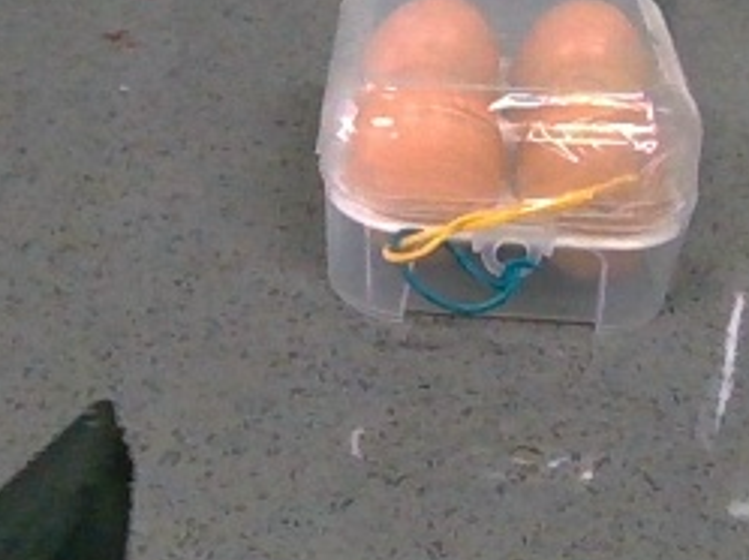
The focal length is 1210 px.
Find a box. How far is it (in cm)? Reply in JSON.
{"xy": [506, 130], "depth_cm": 31.3}
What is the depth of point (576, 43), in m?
0.341
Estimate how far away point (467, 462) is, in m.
0.283
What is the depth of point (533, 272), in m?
0.315
